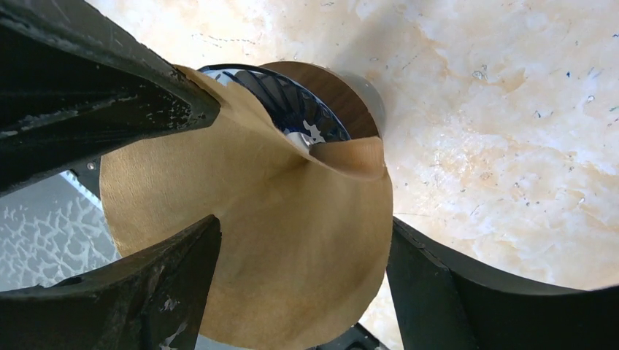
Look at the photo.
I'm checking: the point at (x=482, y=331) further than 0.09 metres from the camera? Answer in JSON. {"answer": false}
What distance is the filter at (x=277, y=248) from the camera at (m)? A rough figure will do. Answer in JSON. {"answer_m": 0.12}
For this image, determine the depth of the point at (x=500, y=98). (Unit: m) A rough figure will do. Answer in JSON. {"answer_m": 0.26}
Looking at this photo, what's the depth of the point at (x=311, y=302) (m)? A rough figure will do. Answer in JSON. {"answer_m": 0.11}
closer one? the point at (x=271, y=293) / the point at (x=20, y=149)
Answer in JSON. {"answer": "point at (x=20, y=149)"}
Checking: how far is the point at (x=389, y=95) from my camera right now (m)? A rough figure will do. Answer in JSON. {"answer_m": 0.28}
